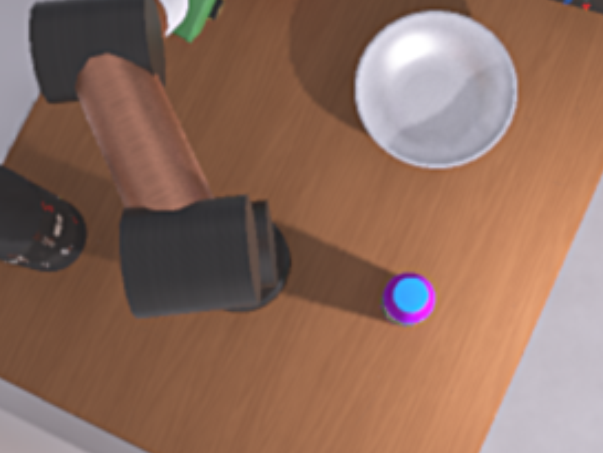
Out of the bottle at pixel (1, 215) and the bowl at pixel (436, 89), the one further from the camera is the bowl.
distance from the bowl at pixel (436, 89) to the bottle at pixel (1, 215) is roughly 45.4 cm
From the lens, the point at (1, 107) is about 180.7 cm away.
Comparing the point at (407, 155) and the point at (540, 420), the more distant object is the point at (540, 420).
The point at (540, 420) lies at a distance from the point at (1, 107) of about 111.3 cm.
The depth at the point at (283, 385) is 100.0 cm.
The point at (429, 146) sits 101.5 cm from the camera.
The camera is separated from the point at (385, 120) by 101.9 cm.
